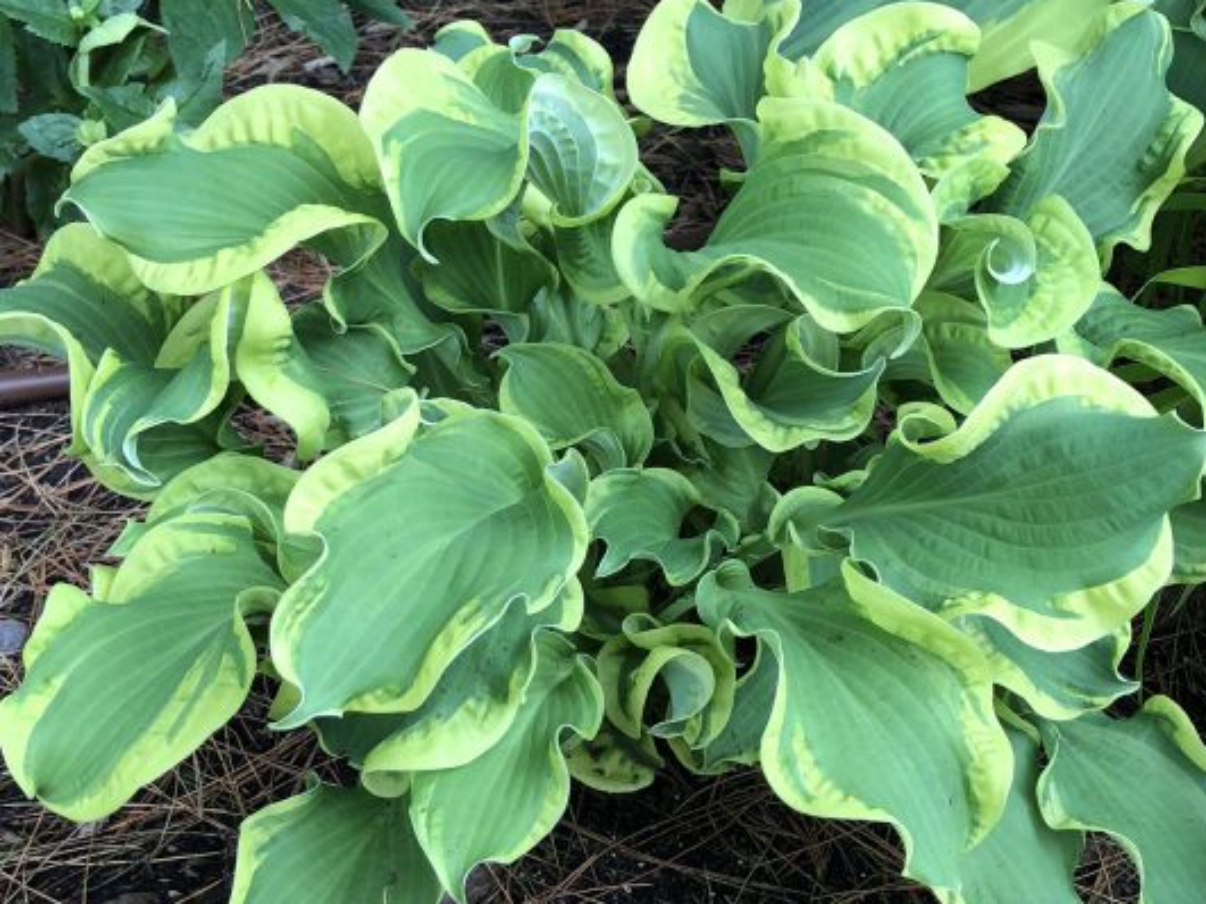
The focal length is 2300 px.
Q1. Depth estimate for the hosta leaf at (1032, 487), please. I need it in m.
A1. 0.759 m.

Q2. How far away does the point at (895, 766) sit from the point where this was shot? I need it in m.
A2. 0.750 m.

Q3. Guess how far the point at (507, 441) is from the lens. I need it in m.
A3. 0.757 m.

